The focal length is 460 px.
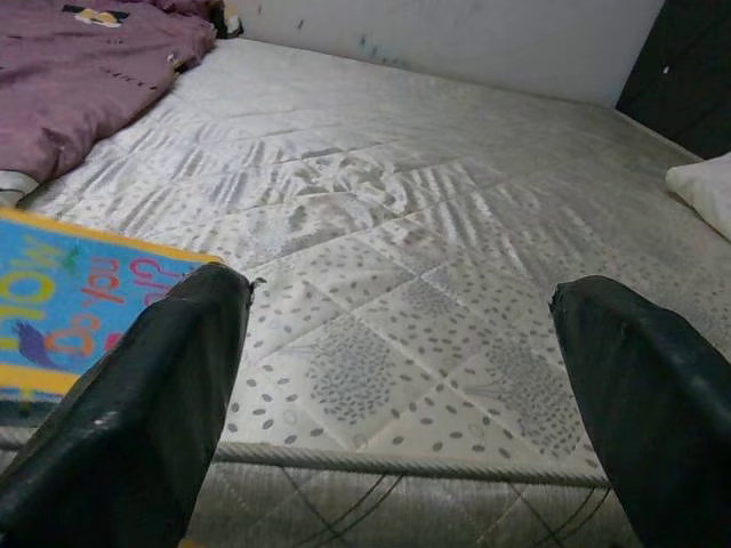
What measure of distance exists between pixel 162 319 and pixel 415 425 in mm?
280

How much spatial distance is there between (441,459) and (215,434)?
0.248 meters

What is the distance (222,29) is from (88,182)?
930 mm

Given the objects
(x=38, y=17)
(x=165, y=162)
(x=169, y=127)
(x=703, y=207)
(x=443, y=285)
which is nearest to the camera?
(x=443, y=285)

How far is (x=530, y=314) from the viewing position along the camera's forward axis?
0.456 m

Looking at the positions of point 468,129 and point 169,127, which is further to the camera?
point 468,129

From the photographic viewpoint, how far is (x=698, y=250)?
68.3cm

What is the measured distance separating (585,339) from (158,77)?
2.906ft

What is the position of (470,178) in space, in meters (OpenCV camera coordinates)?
(0.164, -0.143, 0.739)

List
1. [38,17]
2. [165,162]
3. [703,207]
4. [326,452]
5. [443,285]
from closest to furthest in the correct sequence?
[326,452] < [443,285] < [165,162] < [703,207] < [38,17]

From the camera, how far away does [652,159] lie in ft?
3.618

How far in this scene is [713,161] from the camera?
0.829 m

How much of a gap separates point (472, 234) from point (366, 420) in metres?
0.327

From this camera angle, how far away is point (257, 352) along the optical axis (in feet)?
1.149

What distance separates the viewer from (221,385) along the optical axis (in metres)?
0.084

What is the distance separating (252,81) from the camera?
3.188 feet

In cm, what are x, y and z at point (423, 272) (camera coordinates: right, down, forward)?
(5.9, 0.3, 48.3)

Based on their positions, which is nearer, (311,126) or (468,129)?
(311,126)

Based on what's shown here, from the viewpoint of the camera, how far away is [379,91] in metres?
1.112

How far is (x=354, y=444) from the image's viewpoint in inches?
11.85

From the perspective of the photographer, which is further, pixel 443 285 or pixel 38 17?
pixel 38 17

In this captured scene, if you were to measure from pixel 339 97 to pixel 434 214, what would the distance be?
513mm

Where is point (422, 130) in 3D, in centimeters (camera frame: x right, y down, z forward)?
(10.9, -27.1, 91.1)
